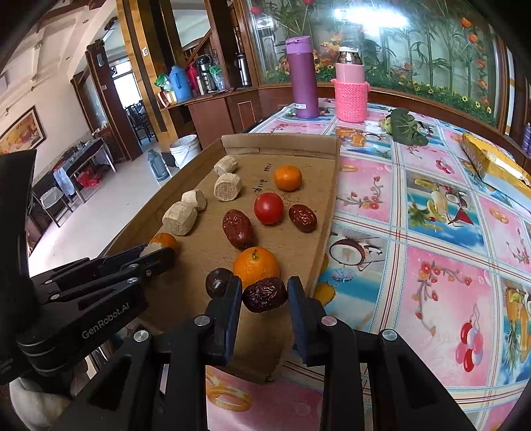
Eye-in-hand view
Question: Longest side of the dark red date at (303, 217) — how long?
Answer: Around 1.2 inches.

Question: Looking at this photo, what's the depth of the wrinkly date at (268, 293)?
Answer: Around 4.6 inches.

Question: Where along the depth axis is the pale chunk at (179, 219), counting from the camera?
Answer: Around 7.9 inches.

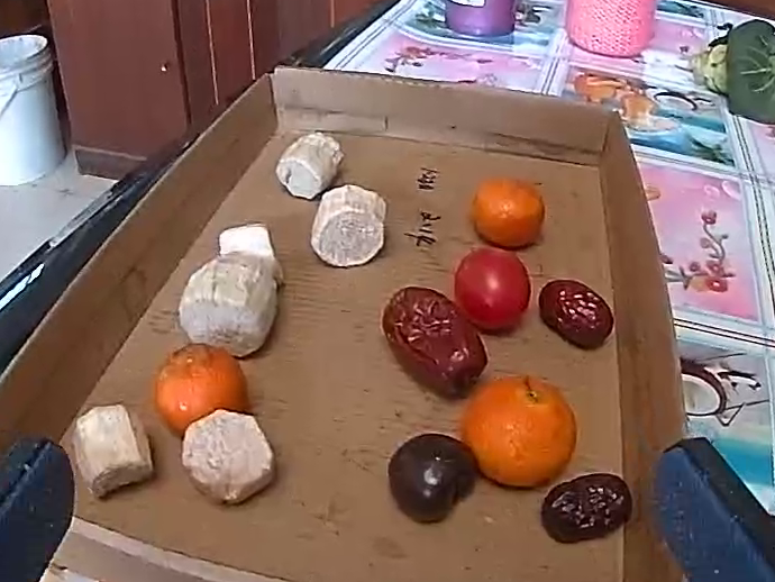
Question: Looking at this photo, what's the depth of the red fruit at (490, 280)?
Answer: Around 10.1 inches.

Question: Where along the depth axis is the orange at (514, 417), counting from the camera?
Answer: Around 7.8 inches.

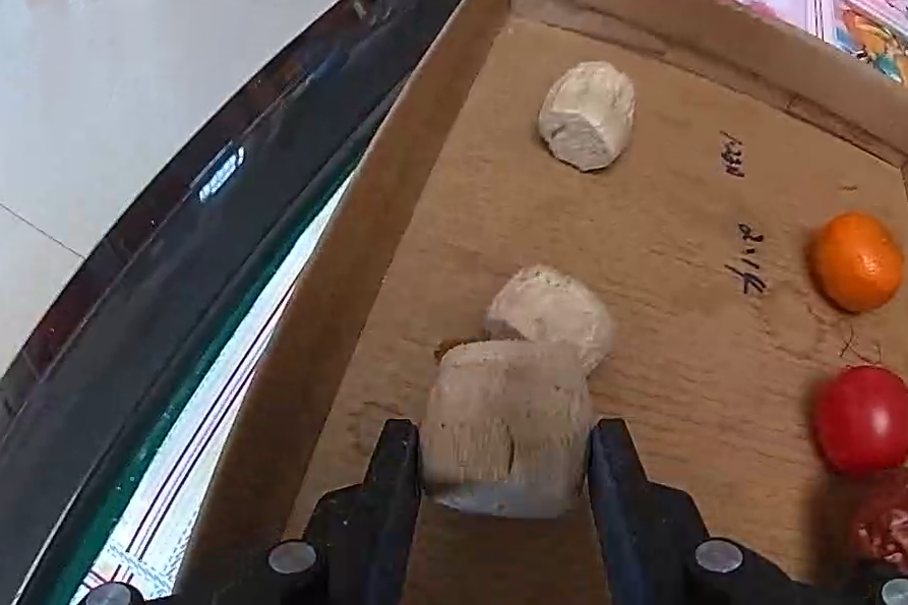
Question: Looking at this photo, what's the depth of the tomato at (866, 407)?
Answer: Around 5.6 inches.

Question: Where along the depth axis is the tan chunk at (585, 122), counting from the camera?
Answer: Around 7.2 inches.

